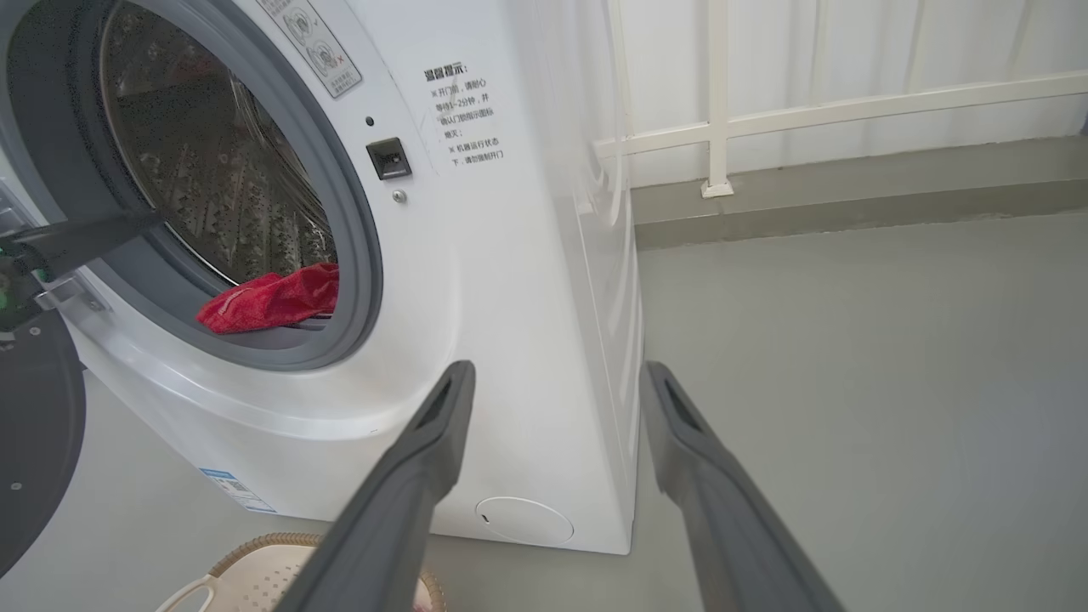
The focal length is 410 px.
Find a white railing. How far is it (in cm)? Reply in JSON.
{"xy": [719, 101], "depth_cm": 87.7}
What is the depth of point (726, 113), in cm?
88.9
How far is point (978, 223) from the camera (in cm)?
74.0
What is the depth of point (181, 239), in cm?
43.1
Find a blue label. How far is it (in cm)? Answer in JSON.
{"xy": [234, 492], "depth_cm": 57.7}
